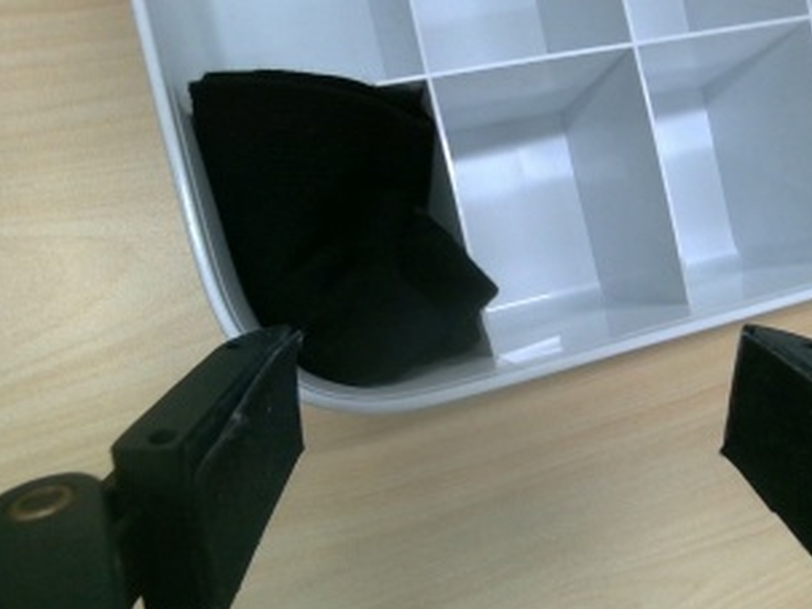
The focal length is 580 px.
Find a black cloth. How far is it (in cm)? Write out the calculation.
Position in the image: (355, 272)
Opposite edges: (286, 73), (402, 373)
Size in pixels = sqrt((402 - 286)^2 + (373 - 73)^2) = 322 px
Real size ≈ 7.5 cm
Depth = focal length * real size / size in pixels = 580 * 7.5 / 322 = 13.5 cm
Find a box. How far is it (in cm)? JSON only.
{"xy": [714, 156], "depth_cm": 23.0}
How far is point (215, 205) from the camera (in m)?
0.132
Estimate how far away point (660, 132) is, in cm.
22.5
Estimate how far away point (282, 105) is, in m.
0.128
